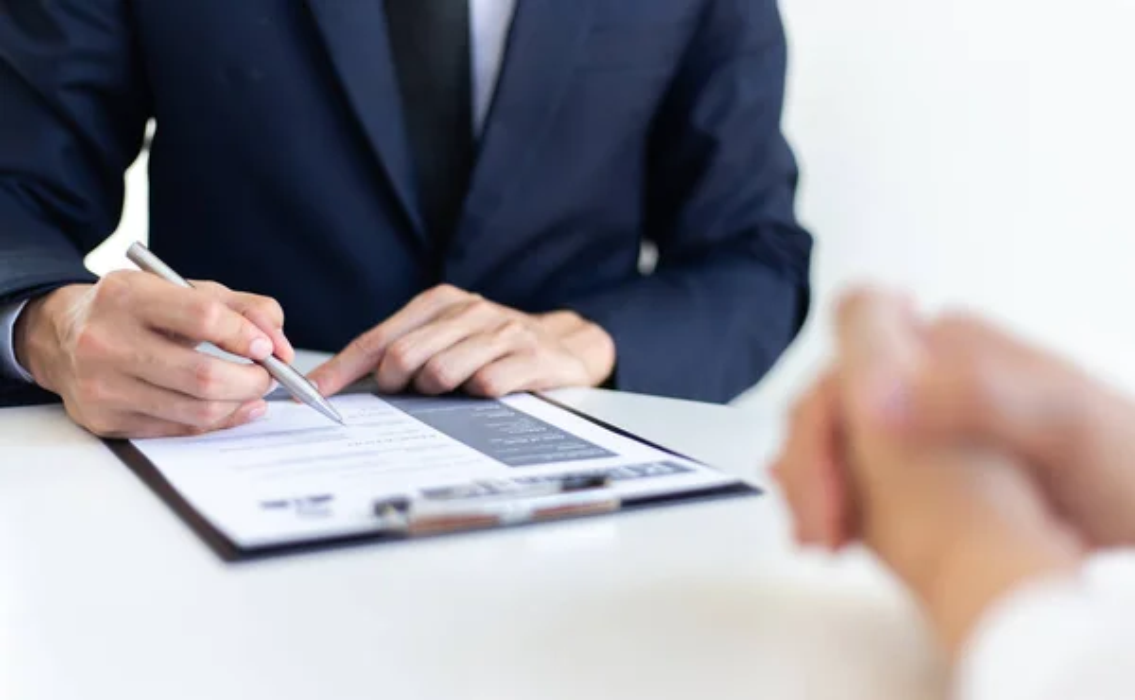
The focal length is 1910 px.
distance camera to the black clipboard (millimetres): 690
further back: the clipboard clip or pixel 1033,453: clipboard clip
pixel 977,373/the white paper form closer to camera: pixel 977,373
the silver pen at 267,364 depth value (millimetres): 849
